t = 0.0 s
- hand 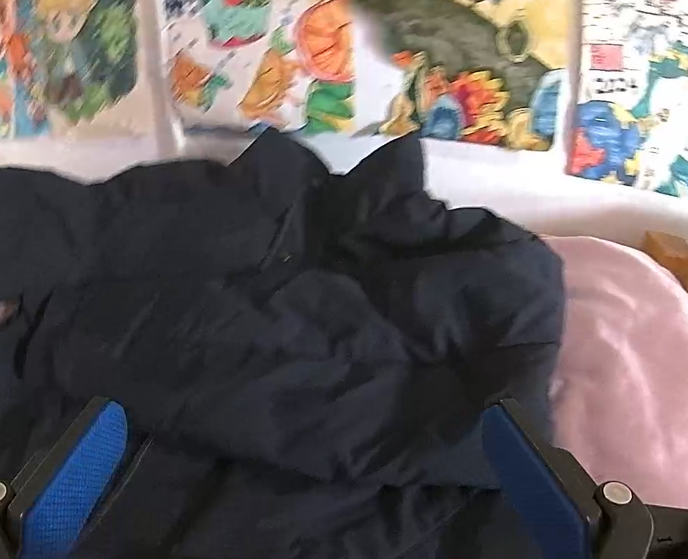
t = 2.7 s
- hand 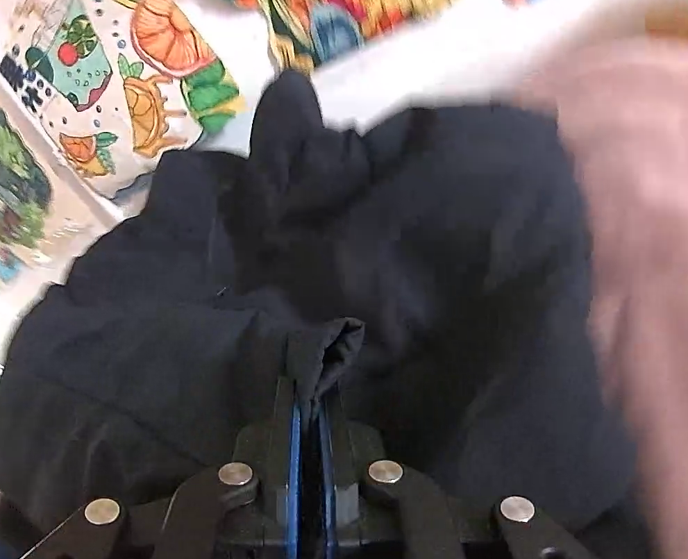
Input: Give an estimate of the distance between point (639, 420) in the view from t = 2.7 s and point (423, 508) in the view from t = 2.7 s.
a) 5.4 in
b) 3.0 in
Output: a) 5.4 in
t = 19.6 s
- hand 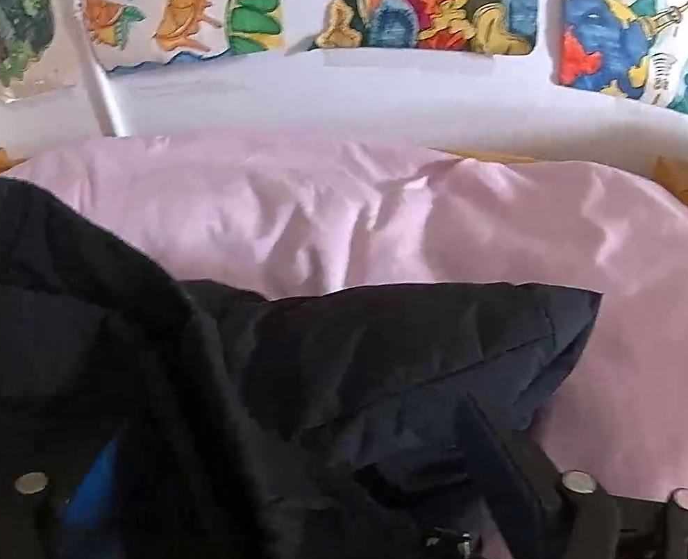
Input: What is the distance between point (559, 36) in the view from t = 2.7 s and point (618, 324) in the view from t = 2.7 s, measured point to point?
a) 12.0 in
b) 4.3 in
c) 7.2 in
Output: a) 12.0 in
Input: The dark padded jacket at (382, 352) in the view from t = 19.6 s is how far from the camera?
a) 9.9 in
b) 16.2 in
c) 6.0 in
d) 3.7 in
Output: c) 6.0 in
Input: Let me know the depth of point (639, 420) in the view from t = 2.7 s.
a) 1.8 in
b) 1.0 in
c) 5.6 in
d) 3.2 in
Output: c) 5.6 in
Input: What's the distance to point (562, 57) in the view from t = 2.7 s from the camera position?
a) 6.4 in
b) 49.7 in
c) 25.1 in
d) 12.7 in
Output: d) 12.7 in
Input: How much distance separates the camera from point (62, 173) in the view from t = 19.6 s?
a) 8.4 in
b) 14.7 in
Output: b) 14.7 in
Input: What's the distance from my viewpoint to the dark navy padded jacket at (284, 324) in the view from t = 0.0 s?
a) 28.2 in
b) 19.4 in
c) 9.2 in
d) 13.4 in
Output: d) 13.4 in
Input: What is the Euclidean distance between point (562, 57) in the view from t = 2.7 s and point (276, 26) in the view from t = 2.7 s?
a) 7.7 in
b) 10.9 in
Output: b) 10.9 in
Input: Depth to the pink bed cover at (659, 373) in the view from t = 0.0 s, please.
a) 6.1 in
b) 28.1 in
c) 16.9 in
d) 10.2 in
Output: d) 10.2 in
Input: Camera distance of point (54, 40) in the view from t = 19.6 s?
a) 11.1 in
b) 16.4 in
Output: b) 16.4 in
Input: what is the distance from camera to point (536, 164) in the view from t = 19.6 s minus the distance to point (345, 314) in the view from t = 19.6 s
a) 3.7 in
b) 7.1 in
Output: b) 7.1 in
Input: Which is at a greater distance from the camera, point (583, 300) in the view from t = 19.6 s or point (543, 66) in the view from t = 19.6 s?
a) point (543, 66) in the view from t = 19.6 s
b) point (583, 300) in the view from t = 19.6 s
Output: a) point (543, 66) in the view from t = 19.6 s
